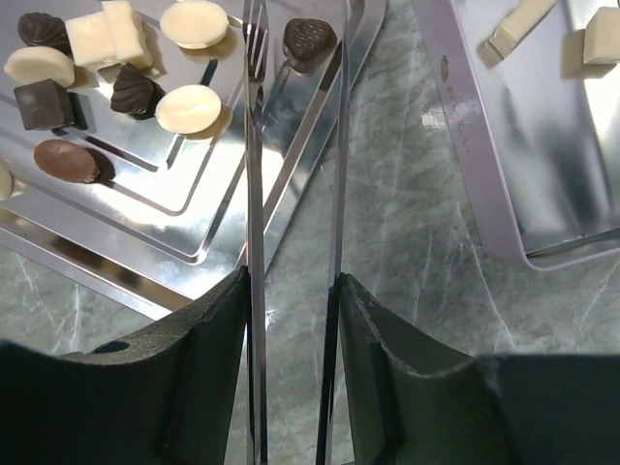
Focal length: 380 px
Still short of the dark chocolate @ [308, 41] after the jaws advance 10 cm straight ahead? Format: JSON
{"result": true}
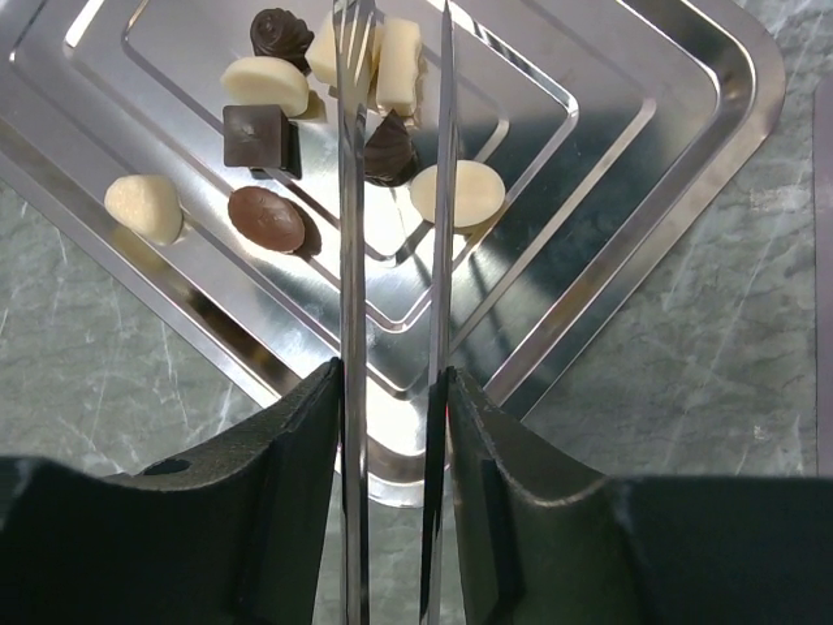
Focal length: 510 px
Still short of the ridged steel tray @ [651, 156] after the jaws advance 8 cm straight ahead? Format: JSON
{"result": true}
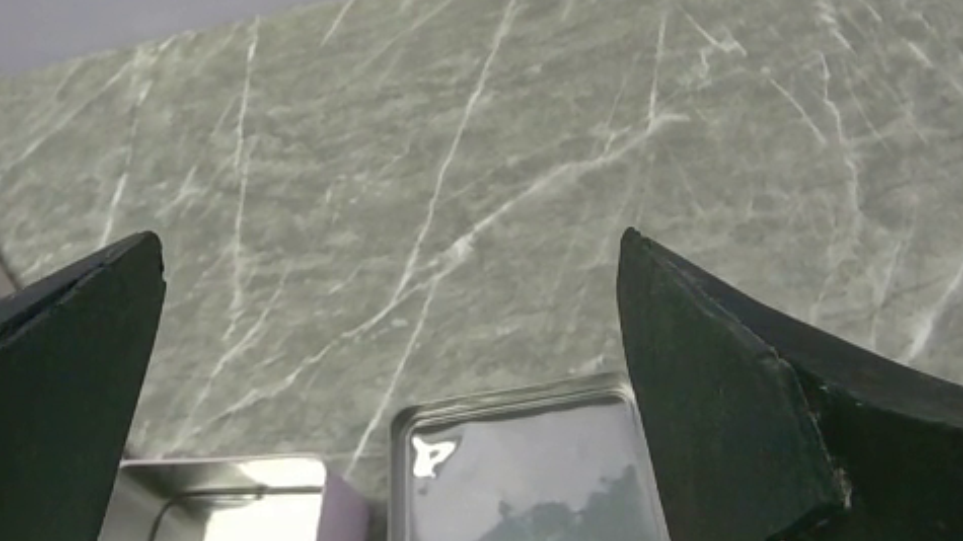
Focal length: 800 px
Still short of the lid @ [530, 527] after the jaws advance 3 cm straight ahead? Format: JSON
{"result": false}
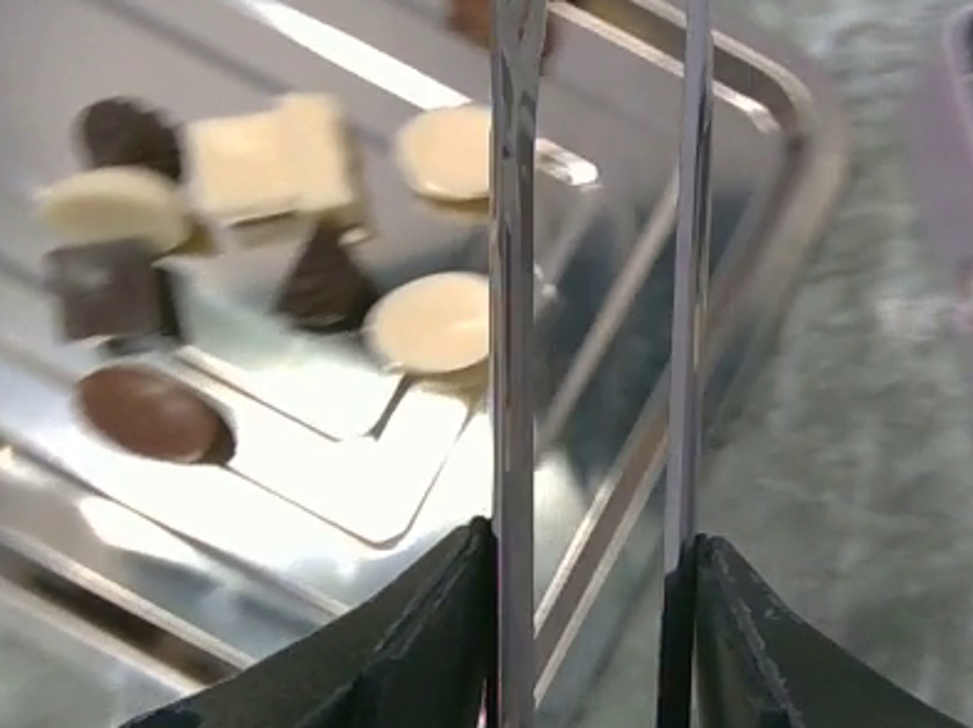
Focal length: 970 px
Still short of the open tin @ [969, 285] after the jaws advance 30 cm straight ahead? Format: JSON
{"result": false}
